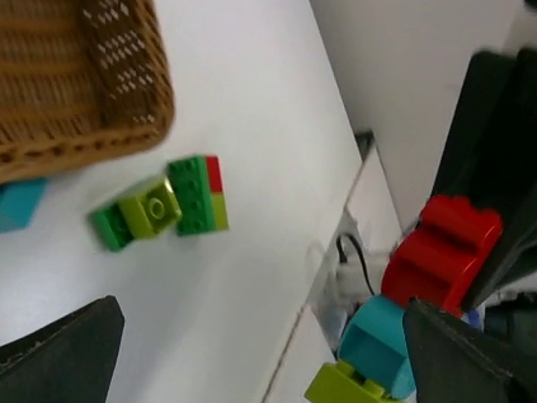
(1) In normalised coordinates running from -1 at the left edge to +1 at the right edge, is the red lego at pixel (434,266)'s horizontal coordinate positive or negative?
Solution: positive
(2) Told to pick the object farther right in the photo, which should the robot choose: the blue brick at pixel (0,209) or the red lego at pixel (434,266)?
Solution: the red lego
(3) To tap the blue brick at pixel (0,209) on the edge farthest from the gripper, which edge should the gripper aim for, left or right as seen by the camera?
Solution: left
